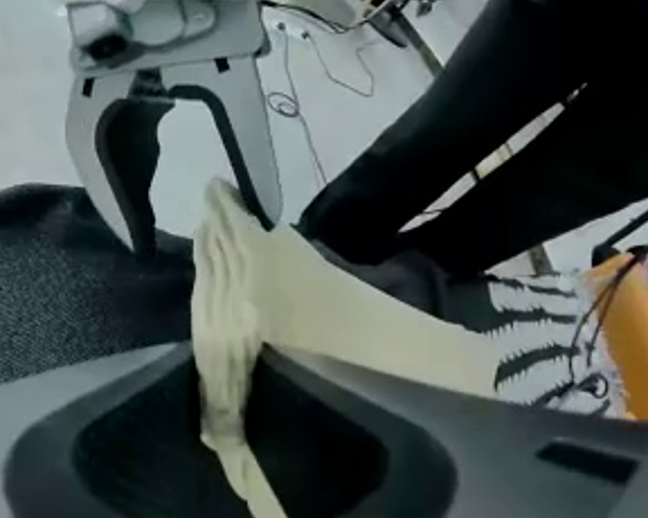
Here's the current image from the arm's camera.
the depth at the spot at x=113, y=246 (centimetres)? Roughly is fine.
22
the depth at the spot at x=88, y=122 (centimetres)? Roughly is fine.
13
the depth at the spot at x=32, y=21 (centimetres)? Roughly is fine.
54
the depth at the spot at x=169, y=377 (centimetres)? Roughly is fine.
8
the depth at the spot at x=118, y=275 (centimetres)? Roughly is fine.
21
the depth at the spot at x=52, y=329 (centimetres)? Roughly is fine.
17
